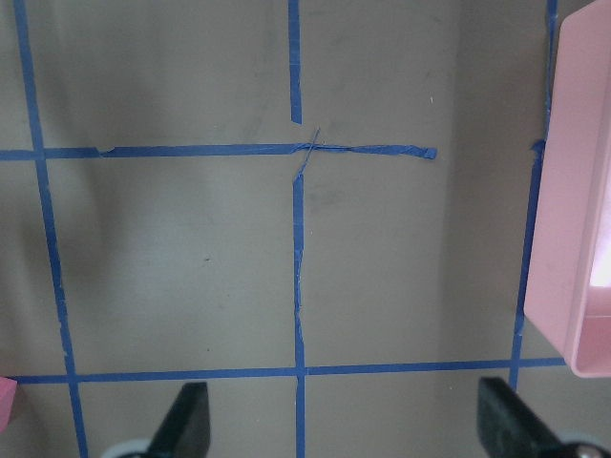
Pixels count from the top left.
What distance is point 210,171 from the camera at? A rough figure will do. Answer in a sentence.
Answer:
Point 210,171 sits 42 centimetres from the camera.
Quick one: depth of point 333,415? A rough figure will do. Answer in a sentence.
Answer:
The distance between the lens and point 333,415 is 49 centimetres.
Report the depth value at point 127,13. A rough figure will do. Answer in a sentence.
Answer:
The depth of point 127,13 is 39 centimetres.
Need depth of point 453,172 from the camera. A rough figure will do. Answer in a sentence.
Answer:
Measured from the camera, point 453,172 is 43 centimetres away.
